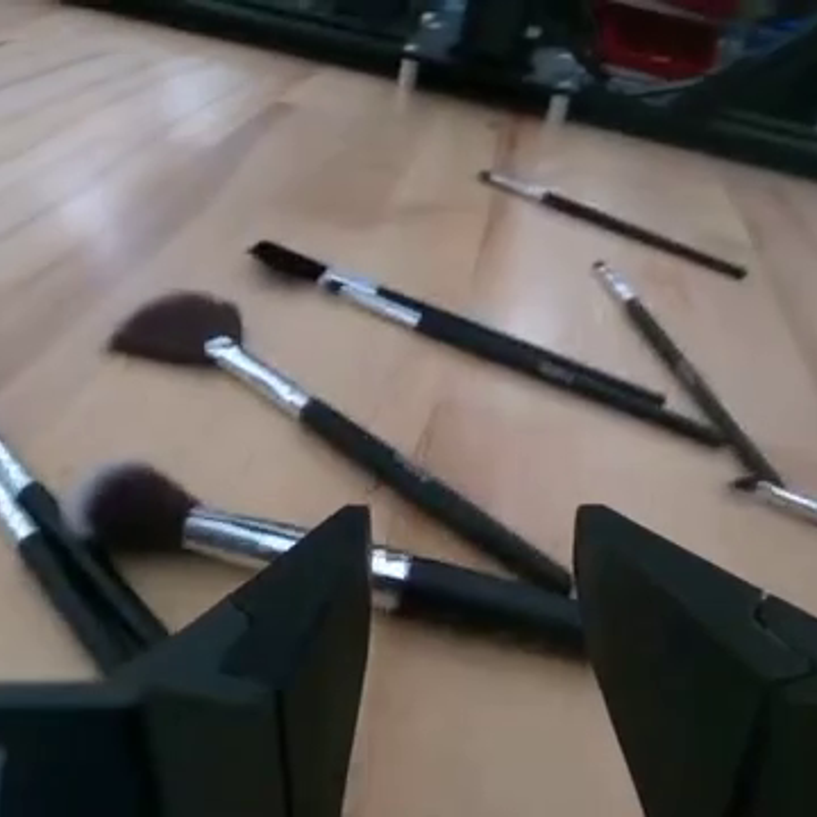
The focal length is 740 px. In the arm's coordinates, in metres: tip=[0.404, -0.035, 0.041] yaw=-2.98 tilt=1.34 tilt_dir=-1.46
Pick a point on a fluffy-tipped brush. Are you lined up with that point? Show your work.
Fluffy-tipped brush: pixel (248, 538)
Spot straight below the gripper: (412, 731)
Gap right in the image ~ -0.037 m
Gap up in the image ~ 0.033 m
Image right, in the arm's axes = (cos(yaw), sin(yaw)) = (cos(-2.98), sin(-2.98)) = (-0.987, -0.161)
Image up, in the arm's axes = (-sin(yaw), cos(yaw)) = (0.161, -0.987)
Move = gap right * image right + gap up * image up = -0.037 * (-0.987, -0.161) + 0.033 * (0.161, -0.987) = (0.042, -0.027) m
Target = tip + move = (0.404, -0.035) + (0.042, -0.027) = (0.446, -0.062) m
Distance to move = sqrt(0.042**2 + (-0.027)**2) = 0.050 m
Lined up (within 0.02 m)? 0.050 >= 0.02, so no
